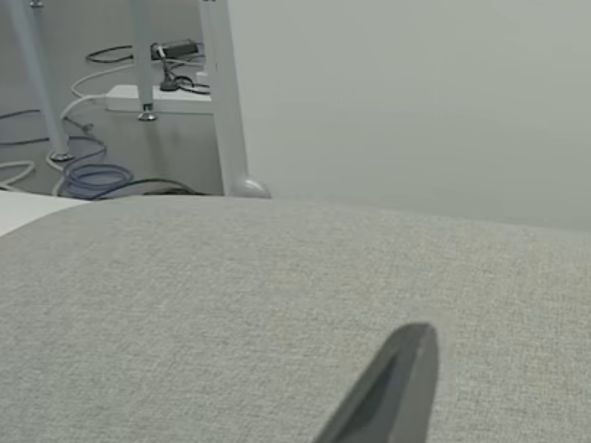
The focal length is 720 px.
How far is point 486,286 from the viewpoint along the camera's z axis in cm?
38.3

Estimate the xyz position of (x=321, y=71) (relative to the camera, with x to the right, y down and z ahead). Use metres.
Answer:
(0.028, -0.145, 0.741)

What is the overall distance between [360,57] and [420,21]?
0.07 meters

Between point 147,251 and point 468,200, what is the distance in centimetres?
37.5

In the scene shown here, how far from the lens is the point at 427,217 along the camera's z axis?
488mm

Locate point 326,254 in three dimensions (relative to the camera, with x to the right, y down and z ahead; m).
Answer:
(0.018, 0.019, 0.433)

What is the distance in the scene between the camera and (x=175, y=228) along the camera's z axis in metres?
0.49

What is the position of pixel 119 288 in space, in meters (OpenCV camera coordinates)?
(-0.087, 0.036, 0.422)

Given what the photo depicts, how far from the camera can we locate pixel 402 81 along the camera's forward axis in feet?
2.33

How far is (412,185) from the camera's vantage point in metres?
0.76

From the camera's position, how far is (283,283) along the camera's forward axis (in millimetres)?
406

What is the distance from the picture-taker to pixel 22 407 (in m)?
0.34

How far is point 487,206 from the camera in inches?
28.68

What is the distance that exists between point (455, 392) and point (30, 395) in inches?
7.00

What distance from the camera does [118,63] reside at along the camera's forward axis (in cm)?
211.2

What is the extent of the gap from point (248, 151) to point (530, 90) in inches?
12.16

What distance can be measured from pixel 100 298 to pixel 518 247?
23.0cm

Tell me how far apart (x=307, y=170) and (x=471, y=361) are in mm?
497
